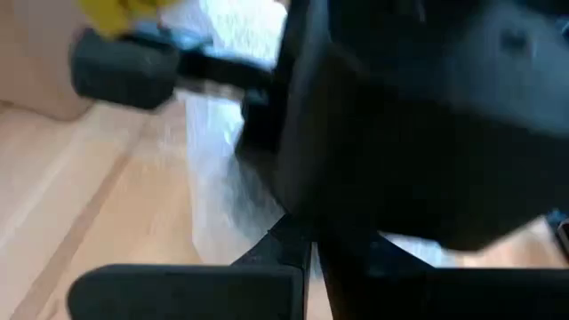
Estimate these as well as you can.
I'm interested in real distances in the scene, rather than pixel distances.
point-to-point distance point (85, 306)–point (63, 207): 231 millimeters
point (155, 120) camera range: 290 millimeters
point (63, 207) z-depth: 217 millimeters
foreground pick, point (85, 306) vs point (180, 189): point (85, 306)
